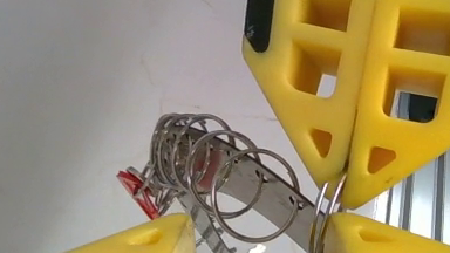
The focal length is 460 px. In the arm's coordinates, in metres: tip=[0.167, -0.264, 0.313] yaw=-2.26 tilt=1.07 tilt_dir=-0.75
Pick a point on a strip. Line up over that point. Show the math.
Strip: pixel (258, 195)
Going straight down, the gripper lands: below the picture
Offset right in the picture ≈ 0.003 m
Offset up in the picture ≈ 0.018 m
Picture right, in the arm's axes = (cos(yaw), sin(yaw)) = (cos(-2.26), sin(-2.26)) = (-0.636, -0.772)
Picture up, in the arm's axes = (-sin(yaw), cos(yaw)) = (0.772, -0.636)
Move = offset right × picture right + offset up × picture up = 0.003 × (-0.636, -0.772) + 0.018 × (0.772, -0.636) = (0.012, -0.014) m
New position = tip + move = (0.167, -0.264) + (0.012, -0.014) = (0.179, -0.278) m
Length of the move = √(0.012² + (-0.014)²) = 0.018 m
Lined up already (within 0.02 m)? 0.018 < 0.02, so yes
